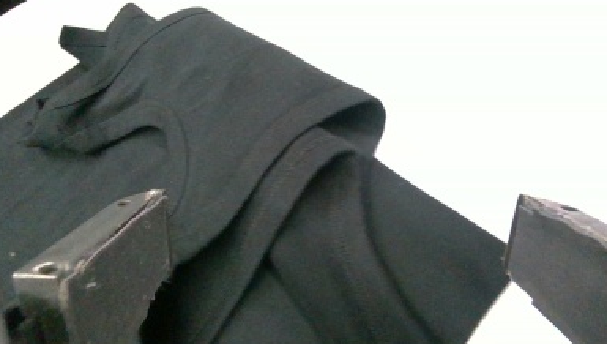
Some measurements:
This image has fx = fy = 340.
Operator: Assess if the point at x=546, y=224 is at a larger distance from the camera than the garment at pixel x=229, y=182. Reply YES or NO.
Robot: NO
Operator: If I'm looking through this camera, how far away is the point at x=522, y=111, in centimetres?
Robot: 18.4 cm
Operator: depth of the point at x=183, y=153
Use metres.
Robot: 0.193 m
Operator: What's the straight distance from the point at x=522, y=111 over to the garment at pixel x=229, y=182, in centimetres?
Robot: 16.0 cm
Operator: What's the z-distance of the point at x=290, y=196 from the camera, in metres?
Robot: 0.156 m
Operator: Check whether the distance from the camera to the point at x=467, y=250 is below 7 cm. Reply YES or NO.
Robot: NO
